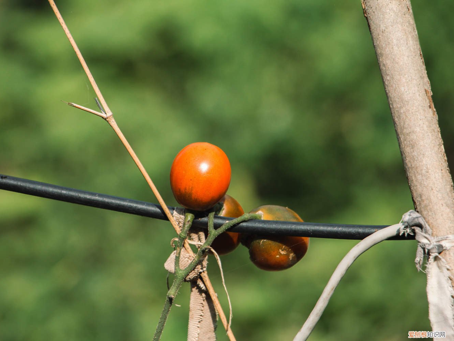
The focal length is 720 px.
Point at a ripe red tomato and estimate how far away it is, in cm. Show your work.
Position in the image: (200, 176)
Edges: (191, 209), (208, 143)
Apparent span = sqrt((208 - 191)^2 + (209 - 143)^2) = 68 px
Real span ≈ 3.6 cm
Depth = focal length * real span / apparent span = 720 * 3.6 / 68 = 38.1 cm
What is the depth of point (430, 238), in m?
0.34
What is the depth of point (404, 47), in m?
0.35
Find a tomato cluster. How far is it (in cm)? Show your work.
Position in the image: (212, 190)
Edges: (177, 155), (292, 265)
Apparent span = sqrt((292 - 177)^2 + (265 - 155)^2) = 159 px
Real span ≈ 8.4 cm
Depth = focal length * real span / apparent span = 720 * 8.4 / 159 = 38.0 cm
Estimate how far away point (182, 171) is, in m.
0.37
